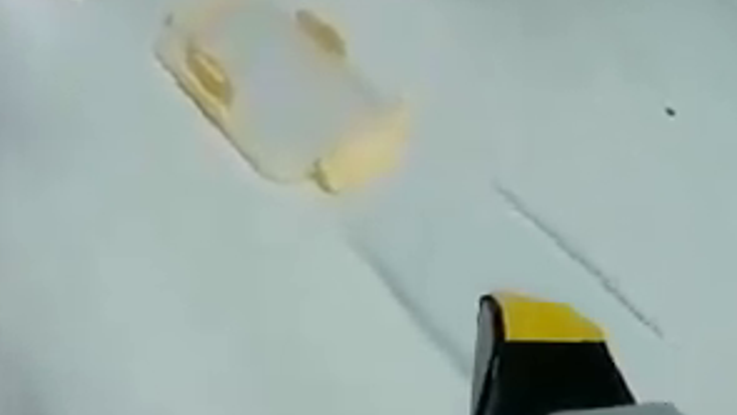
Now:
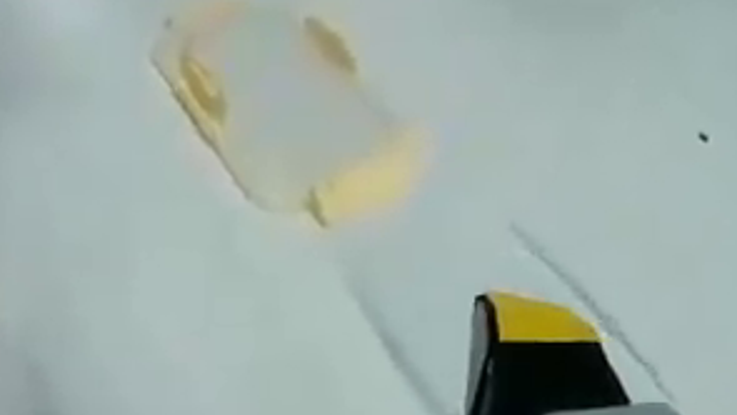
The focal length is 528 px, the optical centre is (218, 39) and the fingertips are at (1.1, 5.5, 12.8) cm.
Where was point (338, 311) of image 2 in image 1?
[348, 264]
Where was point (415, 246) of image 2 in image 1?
[413, 207]
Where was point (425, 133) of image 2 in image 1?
[413, 109]
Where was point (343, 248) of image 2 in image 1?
[346, 212]
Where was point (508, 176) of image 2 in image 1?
[493, 146]
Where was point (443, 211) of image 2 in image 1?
[435, 176]
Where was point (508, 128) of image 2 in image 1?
[489, 105]
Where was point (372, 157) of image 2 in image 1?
[366, 132]
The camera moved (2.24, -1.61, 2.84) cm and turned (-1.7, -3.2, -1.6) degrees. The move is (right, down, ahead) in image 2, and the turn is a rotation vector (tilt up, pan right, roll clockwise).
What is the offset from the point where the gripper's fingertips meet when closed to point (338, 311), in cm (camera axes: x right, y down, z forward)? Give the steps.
In image 1: (348, 264)
Lens distortion: too large to triangulate
Estimated depth ≈ 21.6 cm
Right of the camera ≈ 5.5 cm
Down from the camera ≈ 12.5 cm
From the fingertips = (right, down, depth) - fingertips = (5.5, 12.5, 21.6) - (1.1, 5.5, 12.8) = (4.4, 7.0, 8.8) cm
Between the fingers? no
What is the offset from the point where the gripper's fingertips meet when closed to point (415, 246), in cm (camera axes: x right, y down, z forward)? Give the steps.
In image 1: (413, 207)
Lens distortion: too large to triangulate
Estimated depth ≈ 24.5 cm
Right of the camera ≈ 10.2 cm
Down from the camera ≈ 10.7 cm
From the fingertips = (right, down, depth) - fingertips = (10.2, 10.7, 24.5) - (1.1, 5.5, 12.8) = (9.1, 5.2, 11.7) cm
Between the fingers? no
